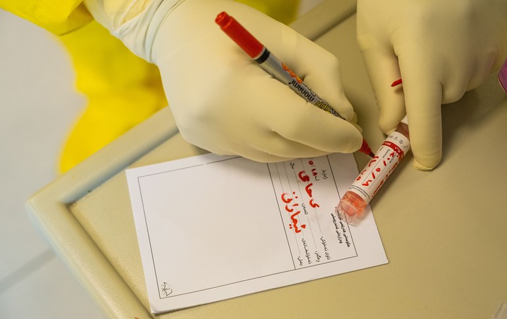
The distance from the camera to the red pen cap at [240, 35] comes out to 38.0 cm.
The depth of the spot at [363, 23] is 46.5 cm.
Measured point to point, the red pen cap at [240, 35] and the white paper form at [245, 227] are 12.5 cm apart.
